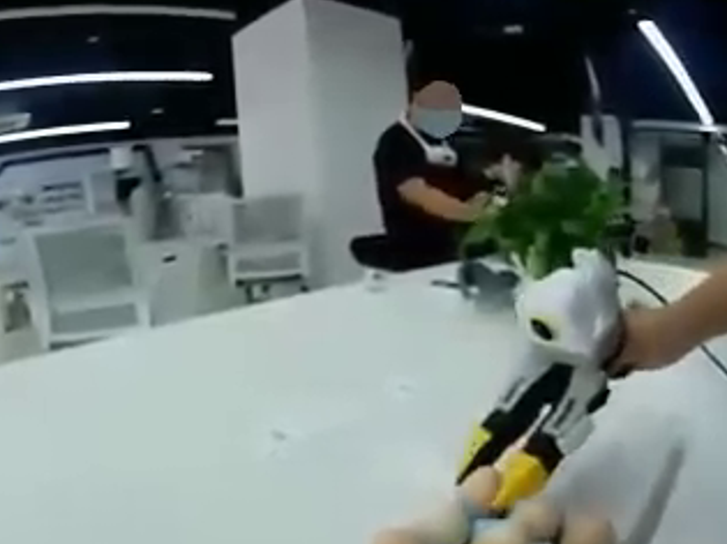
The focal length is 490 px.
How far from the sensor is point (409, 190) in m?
1.938

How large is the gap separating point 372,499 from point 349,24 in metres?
3.863

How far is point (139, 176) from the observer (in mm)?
5239

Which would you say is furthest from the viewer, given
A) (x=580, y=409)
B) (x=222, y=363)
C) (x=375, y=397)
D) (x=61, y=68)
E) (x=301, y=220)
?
(x=61, y=68)

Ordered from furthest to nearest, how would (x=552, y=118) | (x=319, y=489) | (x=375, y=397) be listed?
(x=552, y=118) > (x=375, y=397) > (x=319, y=489)

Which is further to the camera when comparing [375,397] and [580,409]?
[375,397]

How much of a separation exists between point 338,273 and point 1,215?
13.215ft

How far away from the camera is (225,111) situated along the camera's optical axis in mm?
5508

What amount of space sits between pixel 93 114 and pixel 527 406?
593.4cm

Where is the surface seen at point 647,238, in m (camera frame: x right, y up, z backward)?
(3.953, 0.590, -5.975)

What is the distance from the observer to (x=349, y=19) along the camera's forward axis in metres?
3.582

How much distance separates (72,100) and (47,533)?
5894mm

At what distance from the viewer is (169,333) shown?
0.945 meters

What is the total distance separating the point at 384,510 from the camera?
39.5 centimetres

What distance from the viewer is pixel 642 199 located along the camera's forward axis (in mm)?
5964

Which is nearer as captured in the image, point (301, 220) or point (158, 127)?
point (301, 220)

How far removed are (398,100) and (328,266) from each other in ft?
5.040

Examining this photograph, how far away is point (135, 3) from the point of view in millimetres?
3262

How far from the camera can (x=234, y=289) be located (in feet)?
9.534

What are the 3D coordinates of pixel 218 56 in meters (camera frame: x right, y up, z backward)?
(-1.355, 2.222, -4.465)

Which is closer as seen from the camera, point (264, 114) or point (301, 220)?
point (301, 220)

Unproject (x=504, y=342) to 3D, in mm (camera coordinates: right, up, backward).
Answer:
(257, -119, -855)

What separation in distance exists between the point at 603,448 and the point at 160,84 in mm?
5848
